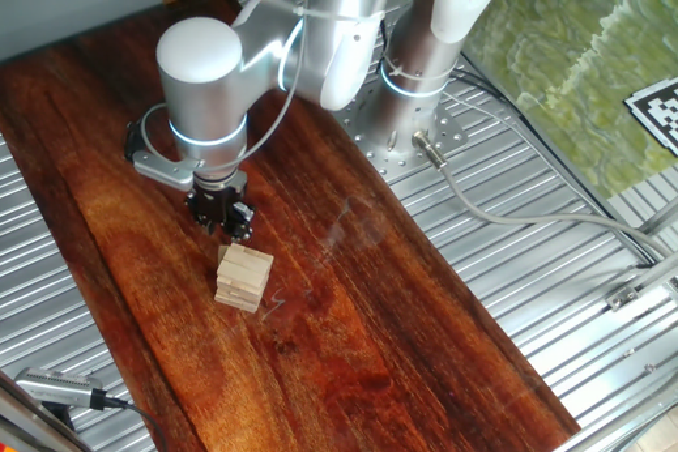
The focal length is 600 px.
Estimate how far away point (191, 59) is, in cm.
63.6
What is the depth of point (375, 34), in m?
0.714
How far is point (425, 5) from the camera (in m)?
0.918
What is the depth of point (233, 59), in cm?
66.2
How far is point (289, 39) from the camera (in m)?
0.714
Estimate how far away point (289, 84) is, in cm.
74.0
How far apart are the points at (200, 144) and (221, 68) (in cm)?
12.8
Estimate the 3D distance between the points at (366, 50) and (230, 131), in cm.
19.0
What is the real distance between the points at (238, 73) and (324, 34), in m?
0.110
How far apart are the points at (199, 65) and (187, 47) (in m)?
0.022
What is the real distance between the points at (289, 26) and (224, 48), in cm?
11.3
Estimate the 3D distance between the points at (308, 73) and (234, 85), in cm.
9.2
